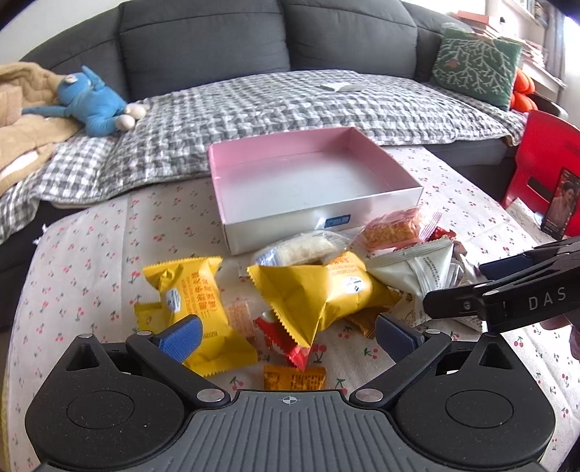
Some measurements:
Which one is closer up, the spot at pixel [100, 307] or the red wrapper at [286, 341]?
The red wrapper at [286, 341] is in front.
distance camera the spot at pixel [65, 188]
That's 35.2 cm.
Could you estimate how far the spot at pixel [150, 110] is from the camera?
Depth: 58.4 cm.
